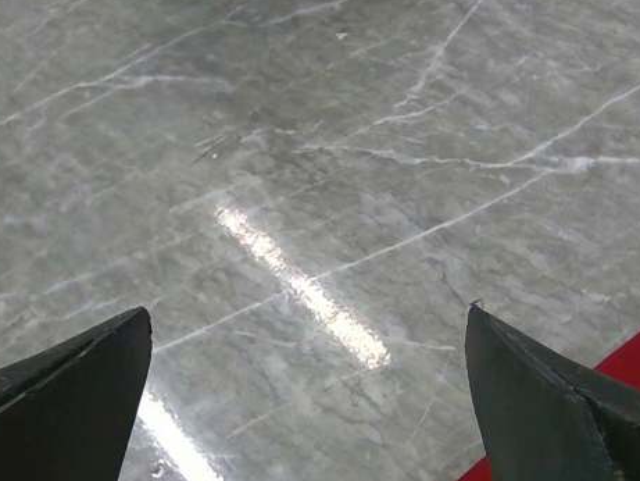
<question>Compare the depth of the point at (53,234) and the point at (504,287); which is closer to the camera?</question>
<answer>the point at (504,287)</answer>
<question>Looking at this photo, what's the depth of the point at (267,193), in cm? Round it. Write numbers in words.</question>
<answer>forty-three centimetres</answer>
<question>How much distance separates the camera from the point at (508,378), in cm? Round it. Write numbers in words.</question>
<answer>eleven centimetres</answer>
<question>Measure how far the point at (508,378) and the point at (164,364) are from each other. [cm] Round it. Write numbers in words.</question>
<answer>thirty-one centimetres</answer>
